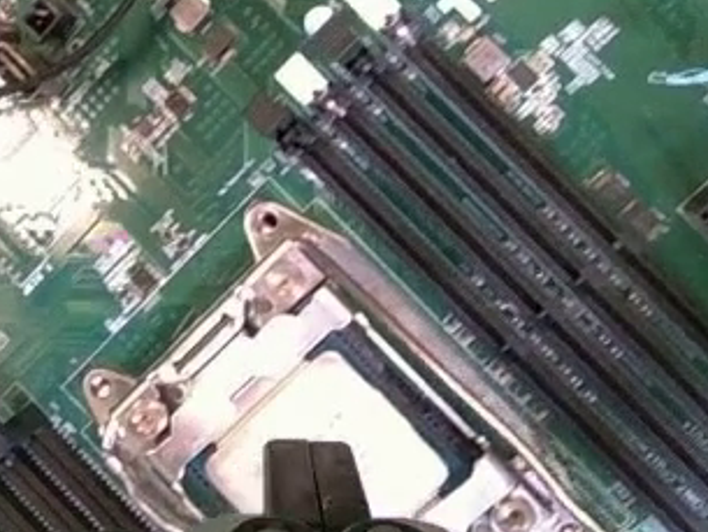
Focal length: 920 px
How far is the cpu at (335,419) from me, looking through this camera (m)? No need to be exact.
0.20 m.
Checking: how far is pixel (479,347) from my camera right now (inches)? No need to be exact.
8 in.
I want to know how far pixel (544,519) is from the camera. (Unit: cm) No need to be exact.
20 cm.
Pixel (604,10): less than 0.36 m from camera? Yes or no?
Yes.
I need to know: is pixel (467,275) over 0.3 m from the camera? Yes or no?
No.
